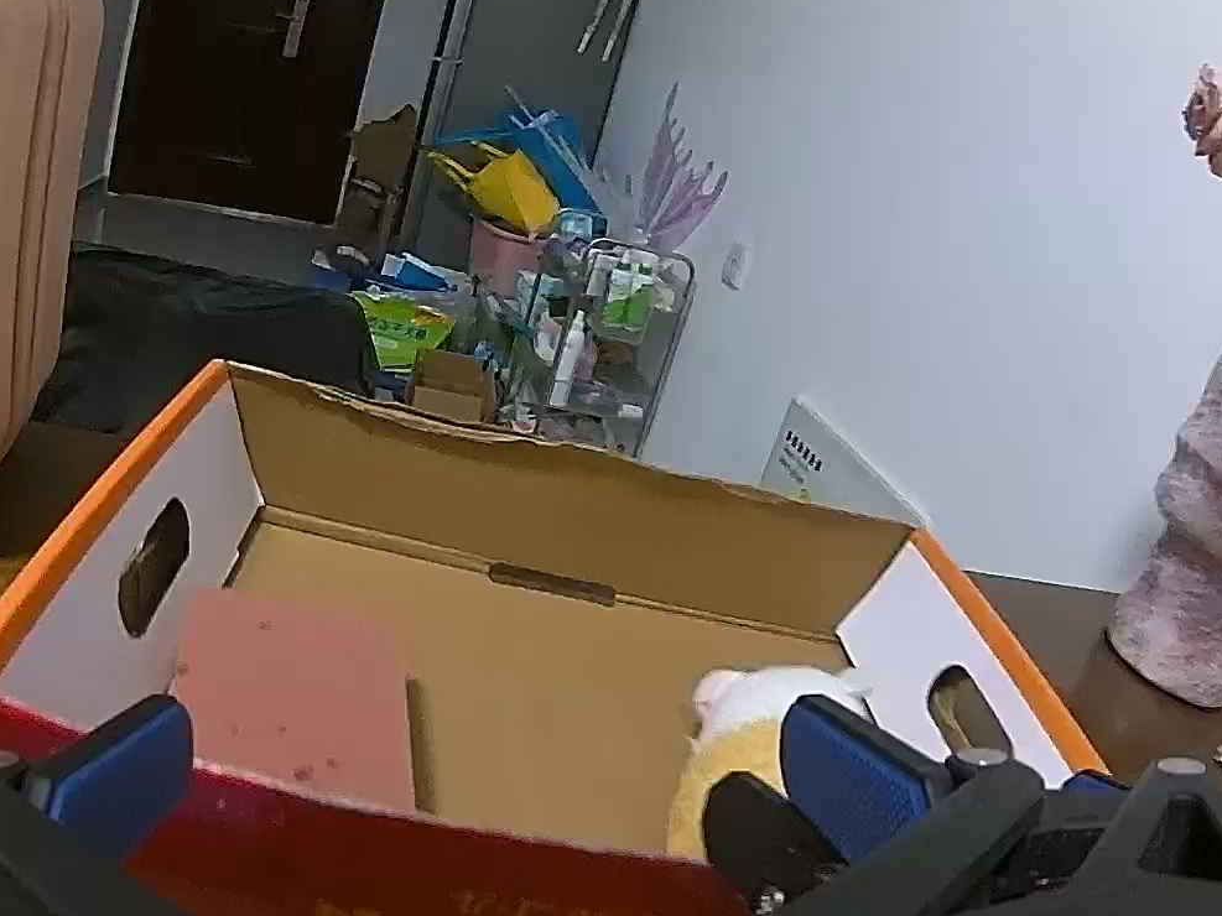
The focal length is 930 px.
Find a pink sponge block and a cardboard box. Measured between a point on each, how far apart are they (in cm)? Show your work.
Pink sponge block: pixel (291, 691), depth ~ 25.6 cm
Cardboard box: pixel (448, 384), depth ~ 211.3 cm
Gap in the image plane ~ 27.6 cm
Depth gap = 211.3 - 25.6 = 185.7 cm
Distance = sqrt(gap in the image plane**2 + depth gap**2) = sqrt(27.6**2 + 185.7**2) = 187.7 cm
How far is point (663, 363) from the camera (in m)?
1.948
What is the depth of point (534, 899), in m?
0.187
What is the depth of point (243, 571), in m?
0.358
